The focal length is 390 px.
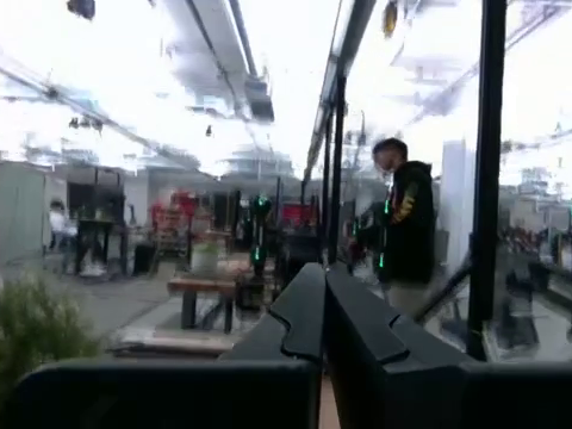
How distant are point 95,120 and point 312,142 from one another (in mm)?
2574

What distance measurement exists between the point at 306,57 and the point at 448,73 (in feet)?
4.140

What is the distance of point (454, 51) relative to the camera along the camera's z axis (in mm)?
3141

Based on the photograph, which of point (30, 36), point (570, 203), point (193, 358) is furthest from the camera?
point (30, 36)

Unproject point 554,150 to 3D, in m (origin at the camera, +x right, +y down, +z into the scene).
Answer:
(1.973, -0.468, 2.778)

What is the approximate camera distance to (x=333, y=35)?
319.7cm

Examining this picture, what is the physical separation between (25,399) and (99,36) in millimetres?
4318

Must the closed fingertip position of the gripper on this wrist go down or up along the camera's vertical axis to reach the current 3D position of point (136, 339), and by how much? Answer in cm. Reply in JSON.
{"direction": "down", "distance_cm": 27.1}

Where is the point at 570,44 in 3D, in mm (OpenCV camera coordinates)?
(1986, -1187, 2643)

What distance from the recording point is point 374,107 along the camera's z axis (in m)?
3.969

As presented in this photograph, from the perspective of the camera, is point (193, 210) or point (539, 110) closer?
point (539, 110)

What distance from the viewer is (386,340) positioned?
6.5 centimetres

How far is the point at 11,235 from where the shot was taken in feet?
13.889

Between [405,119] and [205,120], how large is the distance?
232.5 cm

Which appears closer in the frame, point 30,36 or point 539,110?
point 539,110

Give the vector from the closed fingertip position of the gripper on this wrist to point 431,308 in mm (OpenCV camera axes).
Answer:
(297, 178, 699)

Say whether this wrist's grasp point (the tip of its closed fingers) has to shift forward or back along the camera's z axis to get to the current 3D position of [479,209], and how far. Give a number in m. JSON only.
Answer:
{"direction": "forward", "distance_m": 0.663}

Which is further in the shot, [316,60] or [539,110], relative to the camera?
[316,60]

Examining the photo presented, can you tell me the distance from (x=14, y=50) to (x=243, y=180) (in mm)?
2670

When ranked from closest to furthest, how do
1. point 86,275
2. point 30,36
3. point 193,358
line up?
point 193,358, point 30,36, point 86,275

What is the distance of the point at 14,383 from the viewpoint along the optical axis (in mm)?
381

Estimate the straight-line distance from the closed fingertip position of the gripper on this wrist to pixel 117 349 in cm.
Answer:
86.7

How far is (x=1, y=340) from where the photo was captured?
37.3 centimetres

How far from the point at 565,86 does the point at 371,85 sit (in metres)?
1.545

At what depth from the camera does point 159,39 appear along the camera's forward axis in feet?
11.773

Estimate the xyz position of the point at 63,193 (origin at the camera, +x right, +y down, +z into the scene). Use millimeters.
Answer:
(-2550, -238, 4445)

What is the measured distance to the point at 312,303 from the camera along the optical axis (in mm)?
80
